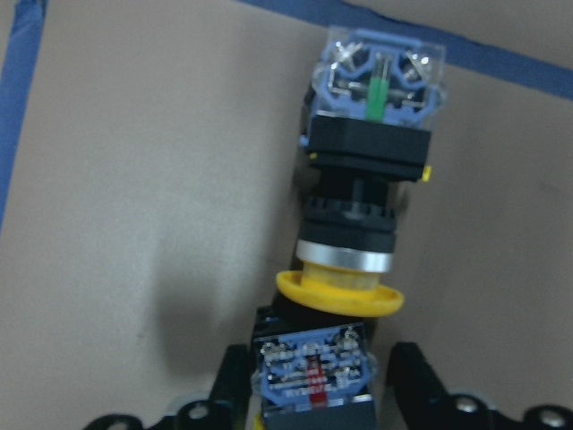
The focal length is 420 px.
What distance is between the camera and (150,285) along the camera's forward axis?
0.476 ft

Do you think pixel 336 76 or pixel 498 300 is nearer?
pixel 336 76

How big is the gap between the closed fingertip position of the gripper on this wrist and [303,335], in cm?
4.7

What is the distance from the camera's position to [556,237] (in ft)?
0.493

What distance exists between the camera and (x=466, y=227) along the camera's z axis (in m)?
0.148

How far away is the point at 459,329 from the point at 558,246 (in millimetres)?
47

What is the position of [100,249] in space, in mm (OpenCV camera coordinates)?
(-65, 11, 143)

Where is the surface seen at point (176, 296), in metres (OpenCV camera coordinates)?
(-0.039, 0.028, 0.146)

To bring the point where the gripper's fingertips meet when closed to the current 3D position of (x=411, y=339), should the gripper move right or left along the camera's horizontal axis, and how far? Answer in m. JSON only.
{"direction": "right", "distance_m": 0.032}

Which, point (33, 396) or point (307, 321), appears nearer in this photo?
point (307, 321)

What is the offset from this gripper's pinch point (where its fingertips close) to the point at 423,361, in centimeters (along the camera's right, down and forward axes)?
(3.2, -1.0, -2.4)

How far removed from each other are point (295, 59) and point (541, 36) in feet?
0.280

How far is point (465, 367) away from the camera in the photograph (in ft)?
0.506

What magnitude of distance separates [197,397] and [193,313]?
3.0 centimetres

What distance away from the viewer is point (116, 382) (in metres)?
0.148

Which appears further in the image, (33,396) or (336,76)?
(33,396)

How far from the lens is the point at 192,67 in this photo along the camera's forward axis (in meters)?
0.138

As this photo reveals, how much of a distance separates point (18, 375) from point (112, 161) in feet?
0.273

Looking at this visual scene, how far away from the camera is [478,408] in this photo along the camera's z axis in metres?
0.107

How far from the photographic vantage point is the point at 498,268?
0.150 metres

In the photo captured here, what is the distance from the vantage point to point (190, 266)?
5.71 inches

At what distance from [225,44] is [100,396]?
0.130 m

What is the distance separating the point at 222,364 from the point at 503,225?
110mm

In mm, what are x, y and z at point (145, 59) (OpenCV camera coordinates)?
(-47, -52, 137)
